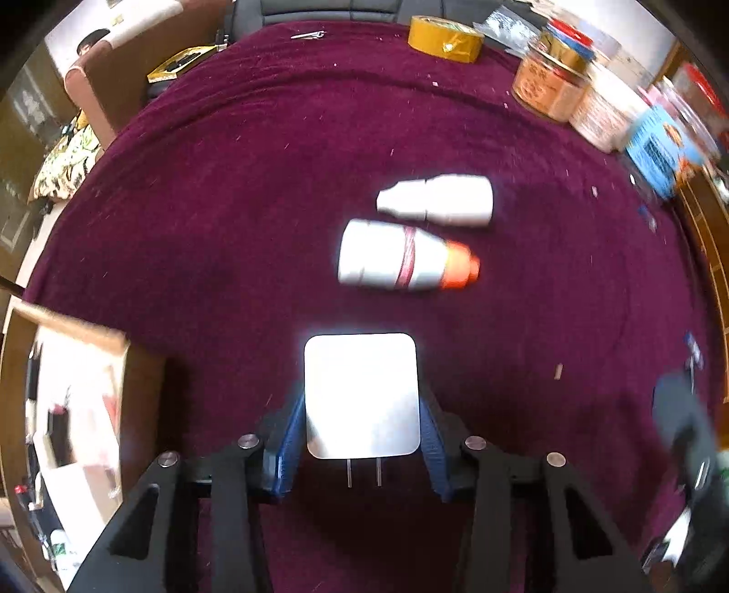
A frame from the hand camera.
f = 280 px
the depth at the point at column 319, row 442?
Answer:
About 94 millimetres.
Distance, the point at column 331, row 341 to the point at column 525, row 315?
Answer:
About 114 millimetres.
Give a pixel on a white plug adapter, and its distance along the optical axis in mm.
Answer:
column 361, row 395, 96 millimetres
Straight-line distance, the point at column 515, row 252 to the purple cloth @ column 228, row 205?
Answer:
About 187 millimetres.
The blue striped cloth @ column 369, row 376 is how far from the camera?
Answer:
I don't see any blue striped cloth in this image.
